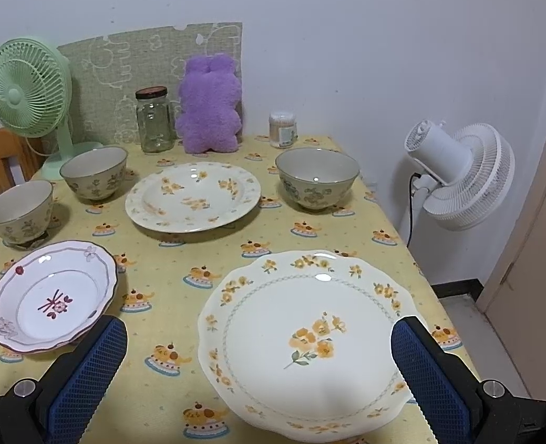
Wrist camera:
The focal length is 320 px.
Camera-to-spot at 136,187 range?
492 mm.
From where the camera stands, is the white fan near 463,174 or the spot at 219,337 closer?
That's the spot at 219,337.
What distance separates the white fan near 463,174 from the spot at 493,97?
Roughly 374 mm in a straight line.
